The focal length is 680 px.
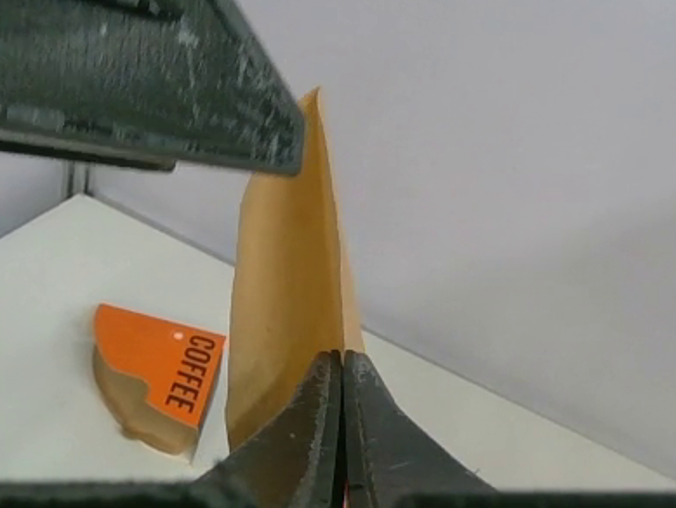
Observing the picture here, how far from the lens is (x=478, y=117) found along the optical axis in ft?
2.272

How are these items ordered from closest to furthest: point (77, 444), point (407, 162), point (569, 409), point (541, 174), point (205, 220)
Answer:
point (77, 444)
point (541, 174)
point (407, 162)
point (569, 409)
point (205, 220)

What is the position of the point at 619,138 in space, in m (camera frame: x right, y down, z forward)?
(0.270, -0.110, 0.651)

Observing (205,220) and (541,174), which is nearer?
(541,174)

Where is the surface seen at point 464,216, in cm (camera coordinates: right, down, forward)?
(13.9, -4.0, 74.4)

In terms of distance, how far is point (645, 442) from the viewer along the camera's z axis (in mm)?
780

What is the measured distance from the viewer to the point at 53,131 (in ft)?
0.325

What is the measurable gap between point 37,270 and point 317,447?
2.438 feet

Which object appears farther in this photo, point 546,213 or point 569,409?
point 569,409

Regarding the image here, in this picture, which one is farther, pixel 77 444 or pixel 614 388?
pixel 614 388

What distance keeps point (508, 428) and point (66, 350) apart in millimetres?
483

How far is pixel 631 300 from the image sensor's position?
28.12 inches

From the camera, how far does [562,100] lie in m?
0.655

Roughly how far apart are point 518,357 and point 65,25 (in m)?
0.755

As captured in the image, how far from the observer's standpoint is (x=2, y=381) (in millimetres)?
621

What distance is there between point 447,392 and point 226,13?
711 millimetres

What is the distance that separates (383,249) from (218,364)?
255 mm

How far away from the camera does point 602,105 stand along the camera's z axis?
644mm

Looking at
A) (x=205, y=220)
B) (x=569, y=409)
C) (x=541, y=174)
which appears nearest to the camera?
(x=541, y=174)

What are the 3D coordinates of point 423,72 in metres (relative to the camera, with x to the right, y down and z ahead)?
(0.086, -0.183, 0.695)

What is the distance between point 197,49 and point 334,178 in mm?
668

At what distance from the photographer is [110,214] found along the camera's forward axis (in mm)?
876

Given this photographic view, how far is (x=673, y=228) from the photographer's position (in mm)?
667
